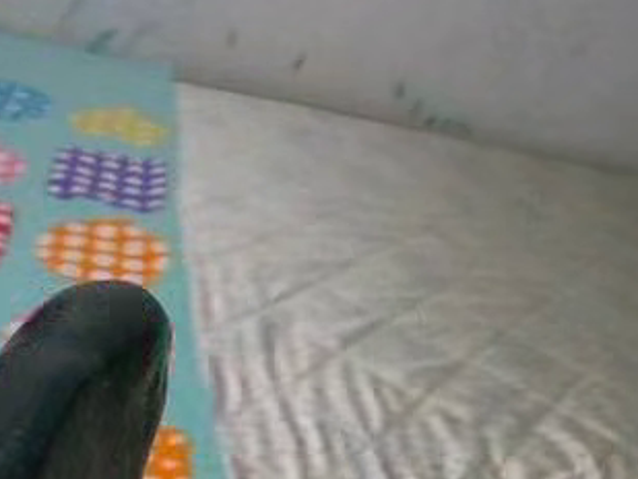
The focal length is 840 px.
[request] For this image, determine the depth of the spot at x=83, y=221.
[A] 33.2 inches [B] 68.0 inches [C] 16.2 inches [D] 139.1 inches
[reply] [A] 33.2 inches
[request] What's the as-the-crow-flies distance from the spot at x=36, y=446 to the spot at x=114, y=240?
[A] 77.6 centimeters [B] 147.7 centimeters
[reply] [A] 77.6 centimeters
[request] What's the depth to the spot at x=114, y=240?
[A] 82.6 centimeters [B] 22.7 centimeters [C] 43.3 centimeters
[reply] [A] 82.6 centimeters
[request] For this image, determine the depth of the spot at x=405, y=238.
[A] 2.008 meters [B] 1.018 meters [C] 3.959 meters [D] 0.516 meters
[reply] [B] 1.018 meters
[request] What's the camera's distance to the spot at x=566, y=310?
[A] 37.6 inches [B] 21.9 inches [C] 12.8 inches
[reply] [A] 37.6 inches
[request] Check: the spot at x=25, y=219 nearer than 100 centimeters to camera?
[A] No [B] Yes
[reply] [B] Yes
